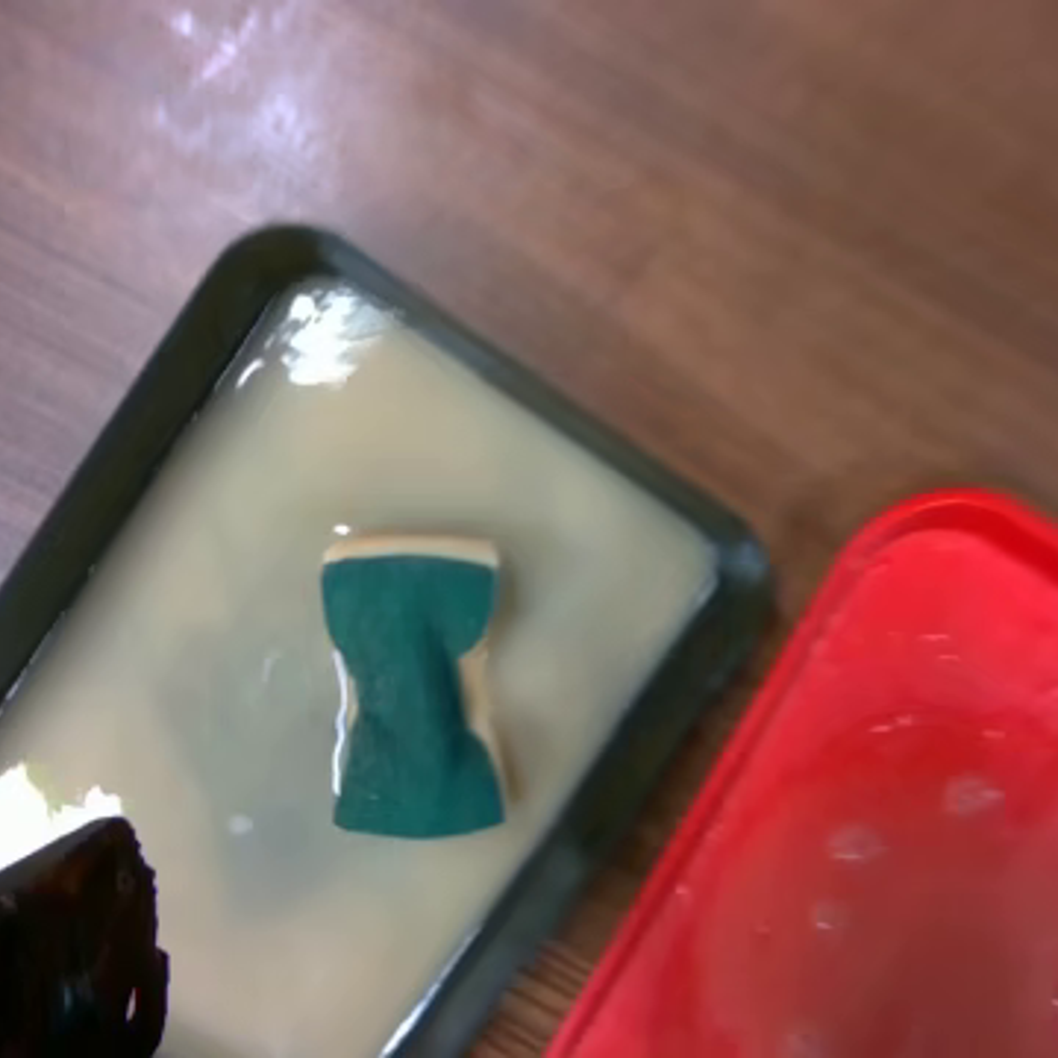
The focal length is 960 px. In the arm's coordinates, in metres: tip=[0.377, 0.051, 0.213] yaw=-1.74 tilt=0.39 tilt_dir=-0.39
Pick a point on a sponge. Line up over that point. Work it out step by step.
Sponge: pixel (409, 586)
Where the gripper would land: (567, 581)
Error right in the image ~ -0.048 m
Error up in the image ~ 0.002 m
Image right, in the arm's axes = (cos(yaw), sin(yaw)) = (cos(-1.74), sin(-1.74)) = (-0.168, -0.986)
Image up, in the arm's axes = (-sin(yaw), cos(yaw)) = (0.986, -0.168)
Move = error right * image right + error up * image up = -0.048 * (-0.168, -0.986) + 0.002 * (0.986, -0.168) = (0.010, 0.047) m
Target = tip + move = (0.377, 0.051) + (0.010, 0.047) = (0.387, 0.098) m
Length of the move = sqrt(0.010**2 + 0.047**2) = 0.048 m
Lined up before the move (within 0.02 m)? 0.048 >= 0.02, so no
